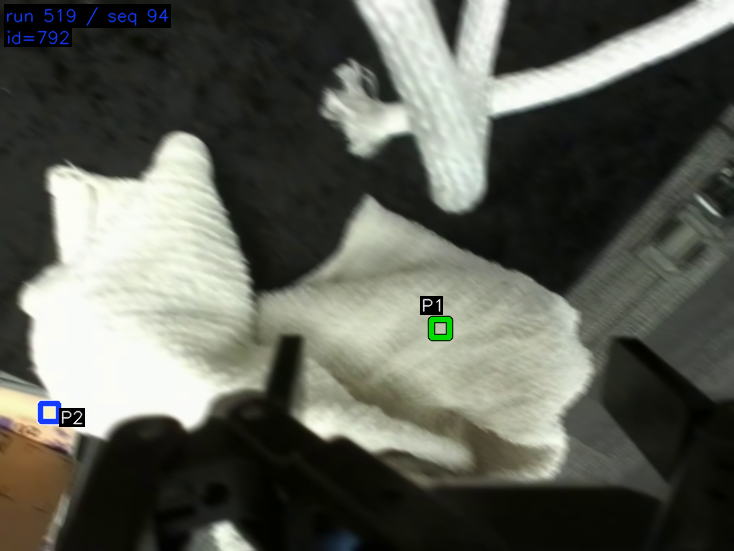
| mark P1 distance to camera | 0.21 meters |
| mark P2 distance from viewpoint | 0.67 meters |
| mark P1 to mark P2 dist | 0.63 meters |
